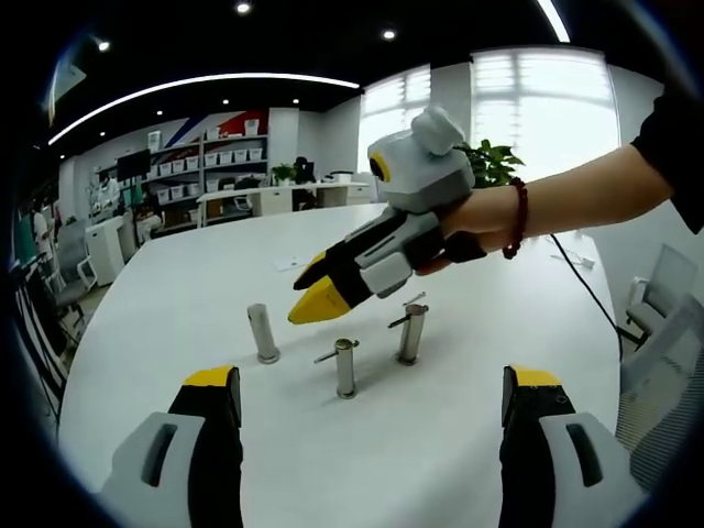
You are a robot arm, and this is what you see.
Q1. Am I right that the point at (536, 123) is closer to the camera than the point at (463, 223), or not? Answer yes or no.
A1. no

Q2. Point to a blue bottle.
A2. no blue bottle in this image

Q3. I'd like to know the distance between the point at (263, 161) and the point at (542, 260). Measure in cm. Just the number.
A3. 542.2

